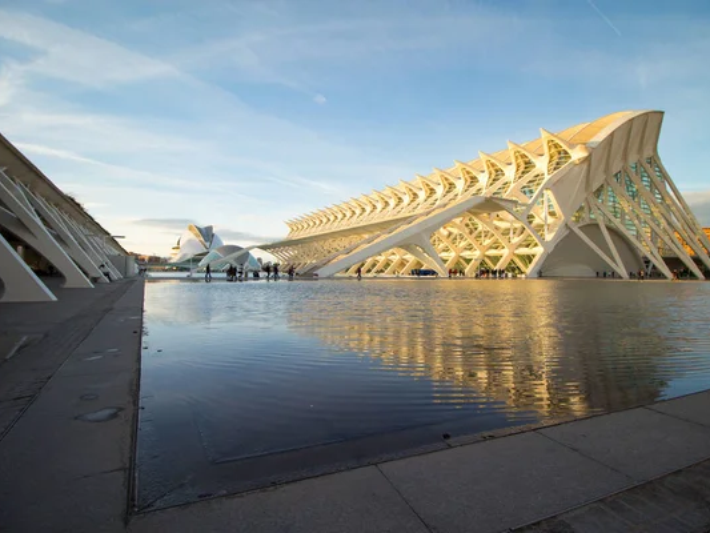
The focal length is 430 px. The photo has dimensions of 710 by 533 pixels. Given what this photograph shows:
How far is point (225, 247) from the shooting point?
7047cm

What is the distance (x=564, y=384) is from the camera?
3489mm

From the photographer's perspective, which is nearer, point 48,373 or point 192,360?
point 48,373

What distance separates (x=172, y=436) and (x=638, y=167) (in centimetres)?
5303

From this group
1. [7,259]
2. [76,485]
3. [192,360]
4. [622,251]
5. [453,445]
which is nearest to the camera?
[76,485]

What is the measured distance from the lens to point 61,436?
85.4 inches

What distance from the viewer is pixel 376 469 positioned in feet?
6.13

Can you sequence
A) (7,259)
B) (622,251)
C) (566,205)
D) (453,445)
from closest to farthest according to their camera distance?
(453,445)
(7,259)
(566,205)
(622,251)

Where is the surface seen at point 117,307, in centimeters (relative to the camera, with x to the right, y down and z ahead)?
(-477, 82, 880)

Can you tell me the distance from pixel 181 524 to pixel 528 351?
429 centimetres

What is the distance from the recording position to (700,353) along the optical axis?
4.70 m

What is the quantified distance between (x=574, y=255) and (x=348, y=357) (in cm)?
4810

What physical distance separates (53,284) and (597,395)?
1861cm

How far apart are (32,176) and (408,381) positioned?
19660 millimetres

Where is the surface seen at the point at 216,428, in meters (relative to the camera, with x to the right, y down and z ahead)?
(-0.82, 0.96, 2.57)

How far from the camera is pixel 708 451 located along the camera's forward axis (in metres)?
2.07

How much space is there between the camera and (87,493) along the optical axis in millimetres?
1614

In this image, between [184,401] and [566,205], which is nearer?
[184,401]

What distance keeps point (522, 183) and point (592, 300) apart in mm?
28541

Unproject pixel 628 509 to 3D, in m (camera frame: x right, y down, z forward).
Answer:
(1.05, 0.93, 1.59)

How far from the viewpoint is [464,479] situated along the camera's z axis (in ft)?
5.89

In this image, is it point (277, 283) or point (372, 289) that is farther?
point (277, 283)

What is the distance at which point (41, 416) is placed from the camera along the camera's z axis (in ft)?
8.07
